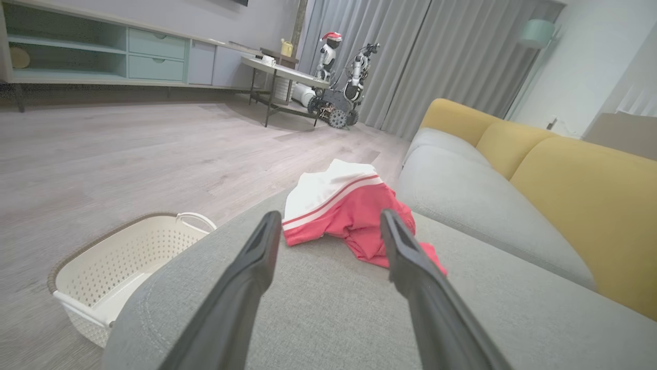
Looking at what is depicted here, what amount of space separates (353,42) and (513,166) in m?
2.890

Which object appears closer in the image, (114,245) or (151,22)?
(114,245)

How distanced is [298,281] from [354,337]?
0.276 ft

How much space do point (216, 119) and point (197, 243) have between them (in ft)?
5.822

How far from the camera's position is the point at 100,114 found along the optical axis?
135.3 centimetres

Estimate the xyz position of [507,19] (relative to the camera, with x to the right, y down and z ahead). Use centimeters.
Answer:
(211.6, -210.8, 285.3)

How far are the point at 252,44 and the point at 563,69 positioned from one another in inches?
117.68

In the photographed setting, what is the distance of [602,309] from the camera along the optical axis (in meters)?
0.408

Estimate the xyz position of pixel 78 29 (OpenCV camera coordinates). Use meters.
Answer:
(-1.362, -0.914, 1.268)

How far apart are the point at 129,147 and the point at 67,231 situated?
2.006 feet

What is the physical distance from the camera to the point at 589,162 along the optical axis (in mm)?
936

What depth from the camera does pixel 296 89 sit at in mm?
3418

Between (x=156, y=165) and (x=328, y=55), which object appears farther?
(x=328, y=55)

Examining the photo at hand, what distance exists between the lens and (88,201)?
789mm

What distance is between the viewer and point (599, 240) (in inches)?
28.89

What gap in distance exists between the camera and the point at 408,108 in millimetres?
3524

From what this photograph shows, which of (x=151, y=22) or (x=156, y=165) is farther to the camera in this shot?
(x=151, y=22)

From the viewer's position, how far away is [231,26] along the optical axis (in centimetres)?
235.2

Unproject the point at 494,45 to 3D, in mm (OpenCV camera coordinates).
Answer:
(2023, -1850, 2974)

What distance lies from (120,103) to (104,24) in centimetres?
44.9

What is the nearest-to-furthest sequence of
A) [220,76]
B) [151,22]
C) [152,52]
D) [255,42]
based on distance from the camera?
[152,52] < [151,22] < [220,76] < [255,42]

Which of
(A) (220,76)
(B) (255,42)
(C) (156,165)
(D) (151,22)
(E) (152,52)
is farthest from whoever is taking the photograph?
(B) (255,42)

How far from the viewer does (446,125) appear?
8.825 feet
